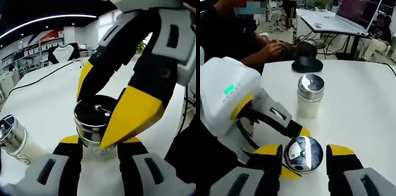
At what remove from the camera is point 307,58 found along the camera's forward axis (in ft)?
1.11

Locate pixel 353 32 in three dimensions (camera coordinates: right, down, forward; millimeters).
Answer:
(225, -271, 333)

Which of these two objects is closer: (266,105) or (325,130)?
(266,105)

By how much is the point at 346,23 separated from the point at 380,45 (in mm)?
1476

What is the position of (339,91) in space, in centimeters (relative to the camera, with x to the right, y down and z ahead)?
(11.3, -1.8, 27.9)

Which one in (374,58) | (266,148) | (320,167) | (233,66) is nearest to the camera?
(233,66)

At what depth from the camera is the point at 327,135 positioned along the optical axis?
203 mm

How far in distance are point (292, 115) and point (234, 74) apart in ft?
0.59

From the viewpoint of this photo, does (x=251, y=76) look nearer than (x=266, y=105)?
Yes

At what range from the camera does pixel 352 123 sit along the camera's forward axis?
8.54 inches

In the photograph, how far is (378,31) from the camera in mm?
1255

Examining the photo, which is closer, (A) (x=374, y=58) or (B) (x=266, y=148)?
(B) (x=266, y=148)

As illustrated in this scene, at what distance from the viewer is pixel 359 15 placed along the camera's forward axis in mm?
333

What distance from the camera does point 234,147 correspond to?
102 millimetres

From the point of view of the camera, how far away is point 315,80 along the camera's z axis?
0.18 m

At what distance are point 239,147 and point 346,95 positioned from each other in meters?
0.27

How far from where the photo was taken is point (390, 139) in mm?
177

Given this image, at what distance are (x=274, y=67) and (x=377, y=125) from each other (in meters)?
0.36

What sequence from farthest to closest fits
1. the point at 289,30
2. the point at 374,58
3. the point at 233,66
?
the point at 289,30 → the point at 374,58 → the point at 233,66

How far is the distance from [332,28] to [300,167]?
43.3 cm

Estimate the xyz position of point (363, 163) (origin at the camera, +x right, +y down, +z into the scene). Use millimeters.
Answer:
(130, 136, 155)

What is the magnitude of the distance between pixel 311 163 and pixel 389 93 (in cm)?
37.4

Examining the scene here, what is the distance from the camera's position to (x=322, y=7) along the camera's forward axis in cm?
201.8
